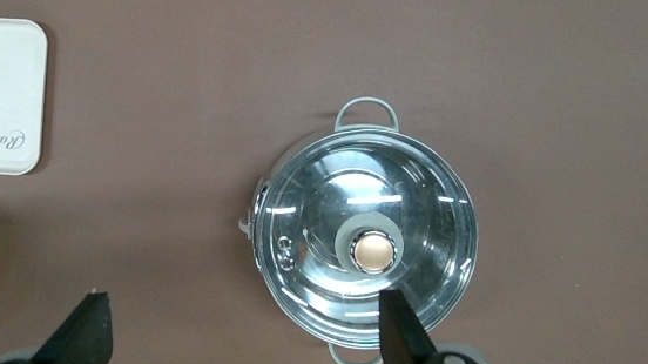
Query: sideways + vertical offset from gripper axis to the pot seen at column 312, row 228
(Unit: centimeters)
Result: 6.4 cm to the right, 11.5 cm down
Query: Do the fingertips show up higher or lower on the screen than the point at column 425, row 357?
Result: higher
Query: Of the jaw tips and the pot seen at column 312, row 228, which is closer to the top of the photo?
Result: the pot seen at column 312, row 228
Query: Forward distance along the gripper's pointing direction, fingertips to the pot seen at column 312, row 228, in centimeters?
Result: 42.3 cm
